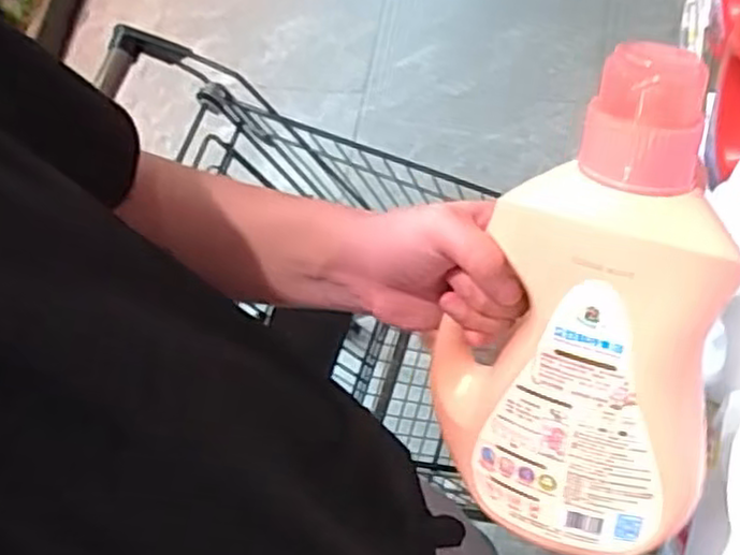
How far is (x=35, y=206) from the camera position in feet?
0.986

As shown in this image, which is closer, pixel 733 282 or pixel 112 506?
pixel 112 506

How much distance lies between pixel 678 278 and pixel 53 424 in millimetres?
271

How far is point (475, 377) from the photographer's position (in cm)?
48.0

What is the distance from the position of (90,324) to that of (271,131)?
81.2 centimetres

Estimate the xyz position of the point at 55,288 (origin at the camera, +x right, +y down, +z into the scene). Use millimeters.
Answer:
(-102, 7, 291)

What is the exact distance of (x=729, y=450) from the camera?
0.539 metres

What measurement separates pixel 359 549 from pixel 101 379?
0.177 meters

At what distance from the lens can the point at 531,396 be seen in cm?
41.9

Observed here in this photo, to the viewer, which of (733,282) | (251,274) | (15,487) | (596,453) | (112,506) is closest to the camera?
(15,487)

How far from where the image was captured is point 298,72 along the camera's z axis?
7.904 ft

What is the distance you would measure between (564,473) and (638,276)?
5.46 inches

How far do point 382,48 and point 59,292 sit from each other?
220.6cm

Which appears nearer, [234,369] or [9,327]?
[9,327]

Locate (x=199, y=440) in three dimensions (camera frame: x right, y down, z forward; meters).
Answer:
(-0.068, 0.070, 0.329)

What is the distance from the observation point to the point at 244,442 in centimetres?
35.2

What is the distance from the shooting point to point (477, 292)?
43.2 centimetres

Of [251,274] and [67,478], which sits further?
[251,274]

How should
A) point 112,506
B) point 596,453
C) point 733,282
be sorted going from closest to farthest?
point 112,506, point 733,282, point 596,453

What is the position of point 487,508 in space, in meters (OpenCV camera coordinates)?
(0.078, 0.155, 0.477)

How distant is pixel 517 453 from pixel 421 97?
1.875m

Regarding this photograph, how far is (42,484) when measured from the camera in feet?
0.890

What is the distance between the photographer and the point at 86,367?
0.290 metres
